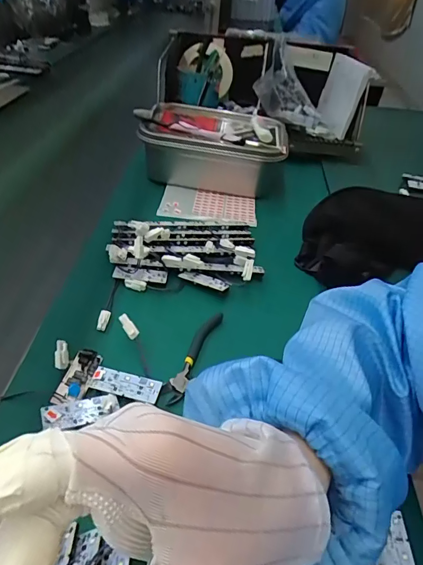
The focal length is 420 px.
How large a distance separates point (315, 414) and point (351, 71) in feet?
2.97

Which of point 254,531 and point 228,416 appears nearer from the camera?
point 254,531

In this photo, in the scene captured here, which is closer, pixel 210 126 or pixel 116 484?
pixel 116 484

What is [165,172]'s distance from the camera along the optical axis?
27.41 inches

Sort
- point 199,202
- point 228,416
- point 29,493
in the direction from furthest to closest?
point 199,202 > point 228,416 > point 29,493

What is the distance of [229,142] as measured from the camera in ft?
2.13

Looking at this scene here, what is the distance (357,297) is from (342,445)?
0.19 metres

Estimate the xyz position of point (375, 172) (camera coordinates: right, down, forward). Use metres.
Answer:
(0.348, -0.233, 0.893)

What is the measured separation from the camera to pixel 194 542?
13.2cm

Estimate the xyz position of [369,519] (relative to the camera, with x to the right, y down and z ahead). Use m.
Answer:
(0.067, 0.101, 0.179)

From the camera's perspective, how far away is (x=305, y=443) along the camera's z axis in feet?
0.62

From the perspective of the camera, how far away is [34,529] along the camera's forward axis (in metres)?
0.13

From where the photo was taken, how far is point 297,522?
0.15m

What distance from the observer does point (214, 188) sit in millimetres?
710

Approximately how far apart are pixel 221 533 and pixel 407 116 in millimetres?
1153

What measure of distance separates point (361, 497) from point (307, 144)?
74.5cm

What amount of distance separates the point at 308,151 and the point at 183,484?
0.79 metres

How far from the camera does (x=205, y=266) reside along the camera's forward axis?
1.732ft

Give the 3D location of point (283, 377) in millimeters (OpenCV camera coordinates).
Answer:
(35, 46, 201)

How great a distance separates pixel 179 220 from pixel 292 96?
0.39m

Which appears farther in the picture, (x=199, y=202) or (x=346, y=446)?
(x=199, y=202)

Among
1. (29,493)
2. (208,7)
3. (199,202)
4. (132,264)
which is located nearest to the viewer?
(29,493)

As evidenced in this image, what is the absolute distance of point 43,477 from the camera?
11.9 centimetres
